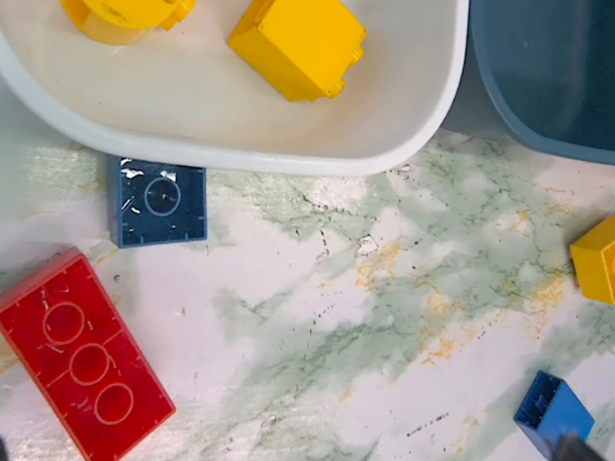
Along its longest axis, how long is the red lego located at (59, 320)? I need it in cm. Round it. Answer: 7 centimeters.
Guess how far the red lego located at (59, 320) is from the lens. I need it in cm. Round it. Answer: 18 centimeters.
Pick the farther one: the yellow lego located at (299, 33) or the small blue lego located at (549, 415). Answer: The small blue lego.
